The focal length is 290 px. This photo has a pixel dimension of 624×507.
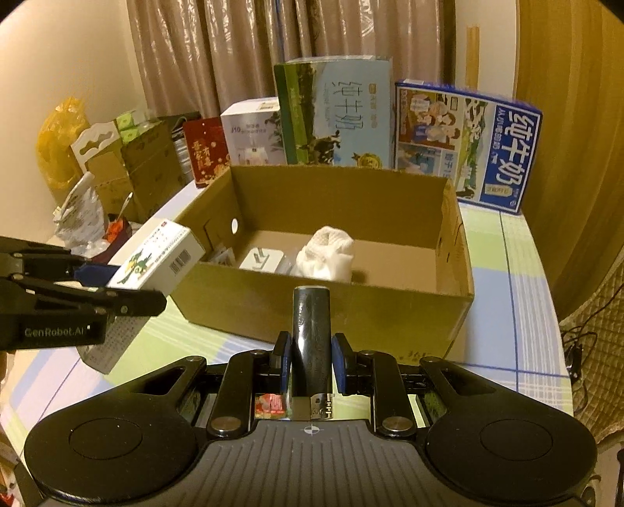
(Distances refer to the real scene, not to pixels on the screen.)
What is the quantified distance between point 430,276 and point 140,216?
113.7cm

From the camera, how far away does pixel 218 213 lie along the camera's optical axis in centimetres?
40.2

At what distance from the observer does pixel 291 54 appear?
3.347ft

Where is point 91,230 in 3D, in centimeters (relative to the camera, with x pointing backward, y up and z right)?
(-90.2, 15.2, -86.8)

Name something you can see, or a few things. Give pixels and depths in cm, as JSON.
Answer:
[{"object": "dark lighter", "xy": [311, 327], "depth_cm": 11.8}, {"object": "plug", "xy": [261, 259], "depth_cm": 38.7}, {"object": "white wad", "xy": [325, 259], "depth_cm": 32.7}]

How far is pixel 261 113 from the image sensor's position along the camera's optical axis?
1.560 ft

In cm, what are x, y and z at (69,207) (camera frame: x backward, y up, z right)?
(-80.9, 23.8, -92.8)

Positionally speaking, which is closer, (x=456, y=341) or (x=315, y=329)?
(x=315, y=329)

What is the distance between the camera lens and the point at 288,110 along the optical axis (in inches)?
18.09

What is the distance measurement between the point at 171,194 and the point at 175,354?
110.0 cm

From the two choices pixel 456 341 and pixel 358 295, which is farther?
pixel 456 341

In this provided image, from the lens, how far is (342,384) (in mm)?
91

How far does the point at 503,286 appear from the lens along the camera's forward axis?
14.02 inches

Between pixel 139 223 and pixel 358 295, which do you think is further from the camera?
pixel 139 223

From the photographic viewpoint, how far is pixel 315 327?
11.9 cm

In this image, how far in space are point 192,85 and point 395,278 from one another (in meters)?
1.511

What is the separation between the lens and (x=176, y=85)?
1.266 metres

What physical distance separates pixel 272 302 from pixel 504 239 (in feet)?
1.353
